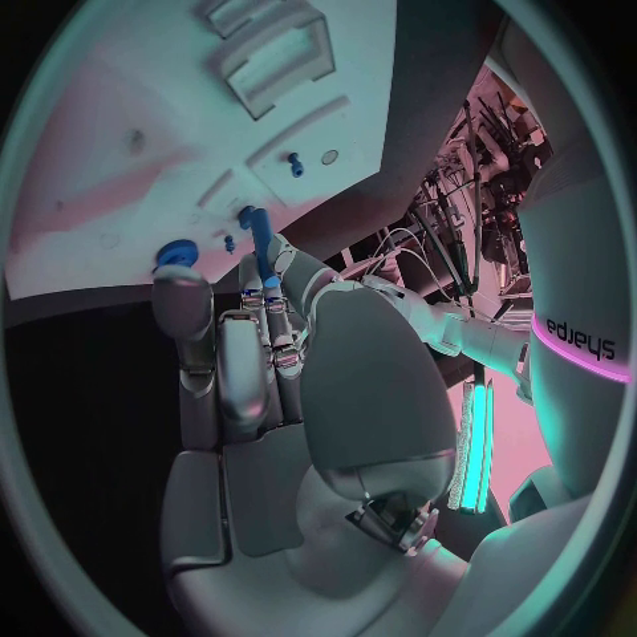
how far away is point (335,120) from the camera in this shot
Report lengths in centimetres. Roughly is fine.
Close to 14 cm.
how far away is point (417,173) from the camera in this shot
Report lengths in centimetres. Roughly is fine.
Close to 31 cm.
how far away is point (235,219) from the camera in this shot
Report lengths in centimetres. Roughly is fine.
Close to 22 cm.
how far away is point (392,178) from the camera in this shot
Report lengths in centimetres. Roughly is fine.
Close to 30 cm.
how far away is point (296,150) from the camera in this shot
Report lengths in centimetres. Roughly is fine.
Close to 16 cm.
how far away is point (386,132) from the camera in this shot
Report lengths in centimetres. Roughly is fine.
Close to 18 cm.
